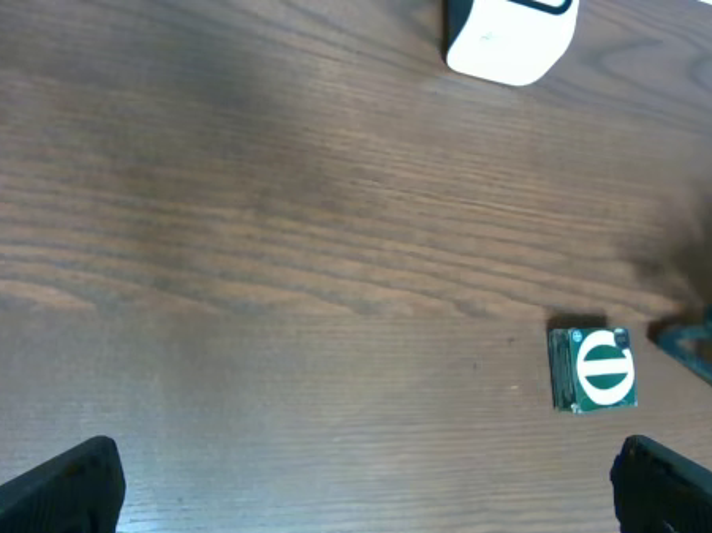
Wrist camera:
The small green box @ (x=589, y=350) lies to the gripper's right.
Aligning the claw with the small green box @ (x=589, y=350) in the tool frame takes 17.1 cm to the right and 14.2 cm down.
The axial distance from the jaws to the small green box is 25.6 cm.
